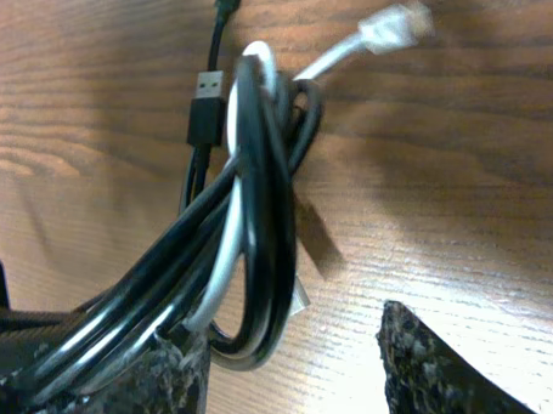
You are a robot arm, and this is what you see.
the black plug @ (207,103) distance from lens: 191 mm
the white plug @ (393,32) distance from lens: 155 mm
the spot at pixel (441,242) distance from lens: 145 mm
the spot at pixel (179,30) distance from lens: 219 mm
